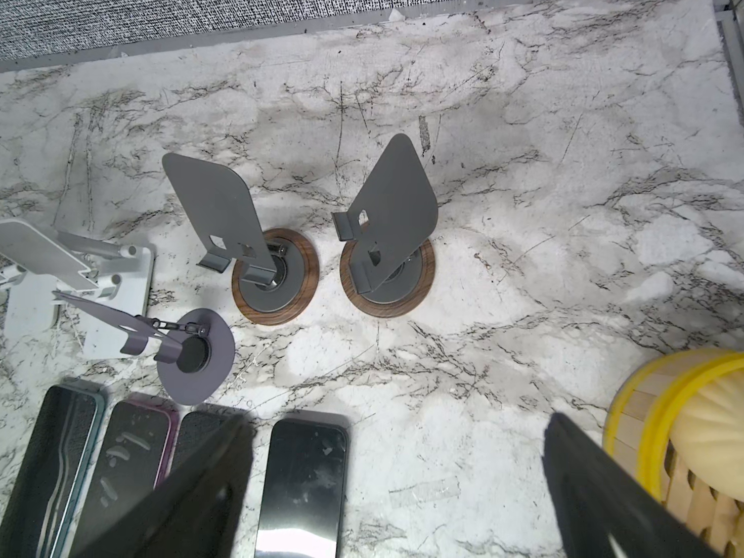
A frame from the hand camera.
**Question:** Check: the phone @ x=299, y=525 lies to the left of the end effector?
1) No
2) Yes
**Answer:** 2)

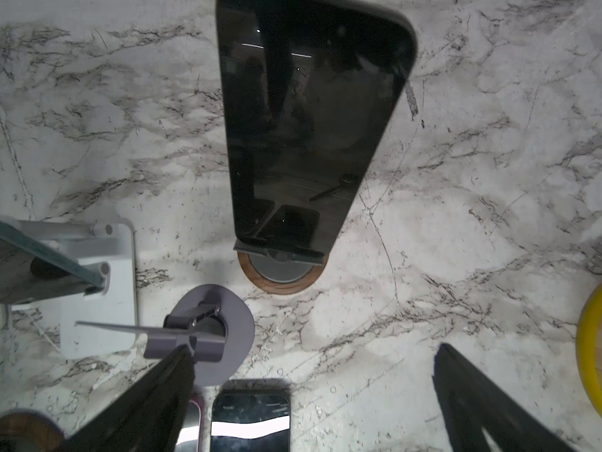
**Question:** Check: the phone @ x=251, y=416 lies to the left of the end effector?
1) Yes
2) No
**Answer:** 1)

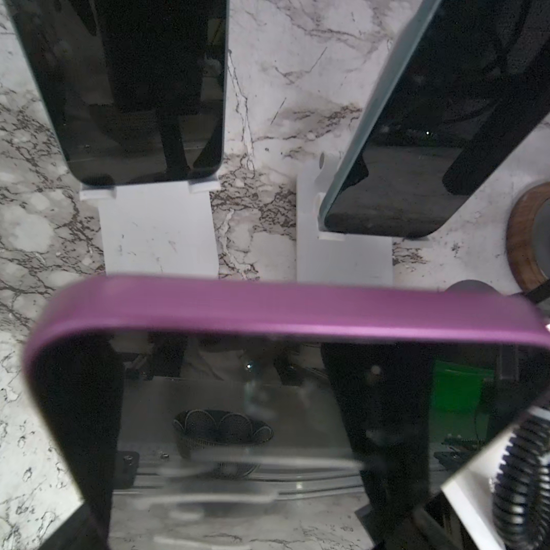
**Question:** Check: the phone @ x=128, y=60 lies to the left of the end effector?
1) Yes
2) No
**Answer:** 1)

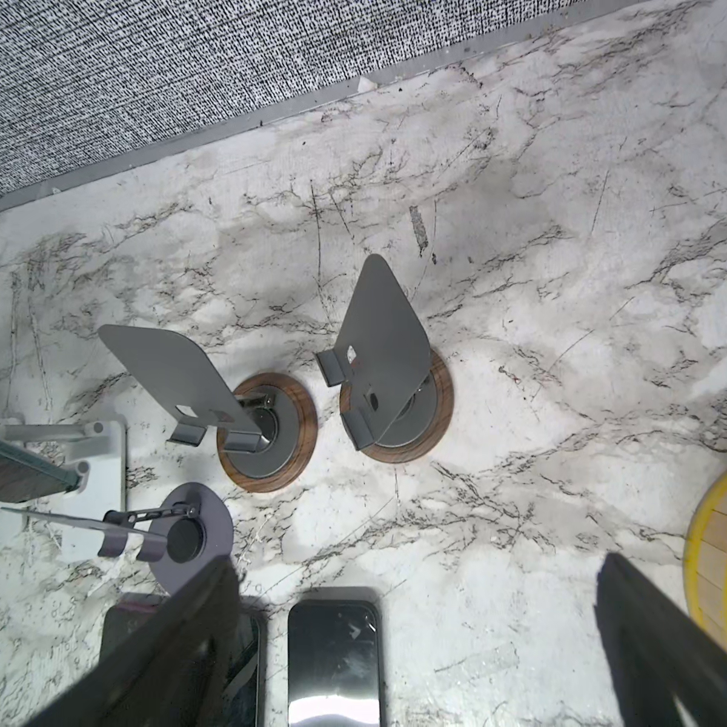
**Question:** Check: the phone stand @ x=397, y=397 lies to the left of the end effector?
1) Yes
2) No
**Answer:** 1)

